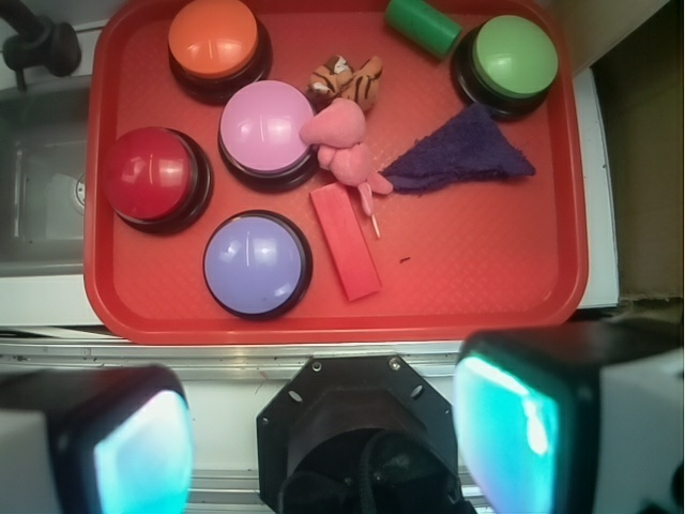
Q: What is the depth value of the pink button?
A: Around 25.5 centimeters.
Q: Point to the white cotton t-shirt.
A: I can't tell, because I don't see any white cotton t-shirt.
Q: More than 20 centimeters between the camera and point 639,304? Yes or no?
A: yes
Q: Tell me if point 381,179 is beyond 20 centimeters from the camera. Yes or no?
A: yes
